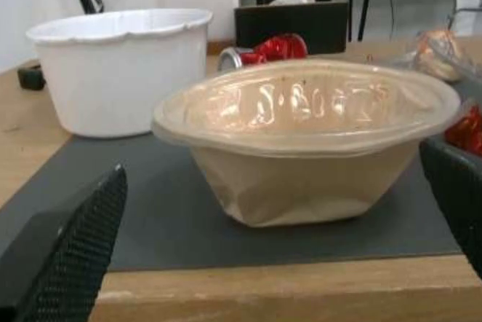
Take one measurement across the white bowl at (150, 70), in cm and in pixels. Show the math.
Real size ≈ 18.5 cm
Edge pixels: (47, 82), (206, 64)
Size in the image = sqrt((206 - 47)^2 + (82 - 64)^2) = 160 px
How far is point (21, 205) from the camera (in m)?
0.301
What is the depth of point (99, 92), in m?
0.383
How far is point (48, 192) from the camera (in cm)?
31.5
